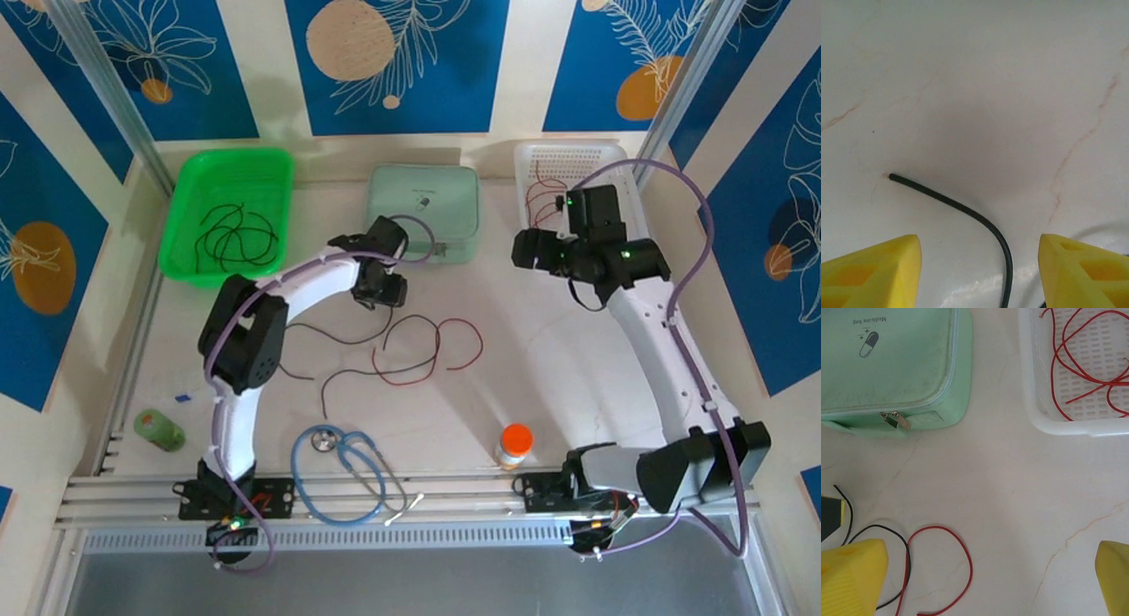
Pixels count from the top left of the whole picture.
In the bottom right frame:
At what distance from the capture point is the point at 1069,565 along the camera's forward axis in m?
0.30

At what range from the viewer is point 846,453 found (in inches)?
16.99

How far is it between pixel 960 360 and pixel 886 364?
0.10 metres

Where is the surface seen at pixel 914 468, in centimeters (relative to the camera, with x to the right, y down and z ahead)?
(-9.2, 1.0, 39.1)

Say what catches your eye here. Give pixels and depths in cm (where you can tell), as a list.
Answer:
- white basket (1031, 404): 25.4 cm
- black strand (888, 528)

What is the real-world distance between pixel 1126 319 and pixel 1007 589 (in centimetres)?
40.8

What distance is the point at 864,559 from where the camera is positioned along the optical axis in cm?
8.1

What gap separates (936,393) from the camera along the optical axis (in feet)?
1.00

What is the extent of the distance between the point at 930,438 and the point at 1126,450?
10.90 inches

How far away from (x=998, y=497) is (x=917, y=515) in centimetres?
12.2

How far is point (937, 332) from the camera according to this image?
0.33 meters

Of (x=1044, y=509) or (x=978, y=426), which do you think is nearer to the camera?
(x=1044, y=509)

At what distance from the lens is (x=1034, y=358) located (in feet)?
0.91

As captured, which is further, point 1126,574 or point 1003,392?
point 1003,392

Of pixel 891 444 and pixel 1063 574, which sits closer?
pixel 1063 574

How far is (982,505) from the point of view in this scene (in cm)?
35.0

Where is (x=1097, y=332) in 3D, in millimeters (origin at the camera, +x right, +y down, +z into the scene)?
(178, -188, 355)

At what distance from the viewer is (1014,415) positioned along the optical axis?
0.37 m
